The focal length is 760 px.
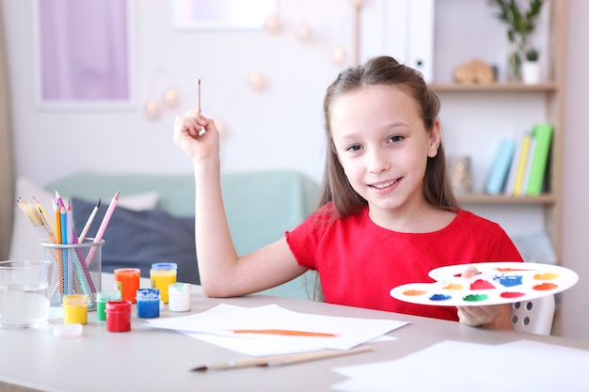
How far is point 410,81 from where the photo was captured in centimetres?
145

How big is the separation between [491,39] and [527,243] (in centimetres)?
86

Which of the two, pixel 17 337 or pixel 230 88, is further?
pixel 230 88

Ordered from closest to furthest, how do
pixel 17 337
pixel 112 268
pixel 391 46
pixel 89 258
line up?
pixel 17 337 < pixel 89 258 < pixel 112 268 < pixel 391 46

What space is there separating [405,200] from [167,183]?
1.87 metres

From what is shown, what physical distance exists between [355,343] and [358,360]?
6cm

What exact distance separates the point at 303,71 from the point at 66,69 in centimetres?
107

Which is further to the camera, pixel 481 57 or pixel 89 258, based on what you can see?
pixel 481 57

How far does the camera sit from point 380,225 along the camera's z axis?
148 cm

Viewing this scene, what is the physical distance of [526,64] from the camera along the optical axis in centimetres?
302

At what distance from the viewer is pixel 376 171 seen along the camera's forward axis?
1341 millimetres

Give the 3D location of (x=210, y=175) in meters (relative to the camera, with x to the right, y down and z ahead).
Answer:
(-0.16, -0.04, 1.42)

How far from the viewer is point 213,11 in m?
3.21

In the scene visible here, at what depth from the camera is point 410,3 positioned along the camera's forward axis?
10.1 ft

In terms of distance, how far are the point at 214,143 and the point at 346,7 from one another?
1.87 m

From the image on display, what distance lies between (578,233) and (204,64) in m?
1.72

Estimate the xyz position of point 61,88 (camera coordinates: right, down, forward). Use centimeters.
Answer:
(-104, -48, 340)

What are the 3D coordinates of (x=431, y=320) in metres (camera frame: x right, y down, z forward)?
(0.21, 0.19, 1.17)

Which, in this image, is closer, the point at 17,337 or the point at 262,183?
the point at 17,337

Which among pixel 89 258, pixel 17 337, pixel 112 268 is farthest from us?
pixel 112 268

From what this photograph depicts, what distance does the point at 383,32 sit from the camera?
3.12 meters

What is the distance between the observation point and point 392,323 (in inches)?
44.7

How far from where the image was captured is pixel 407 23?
10.2ft
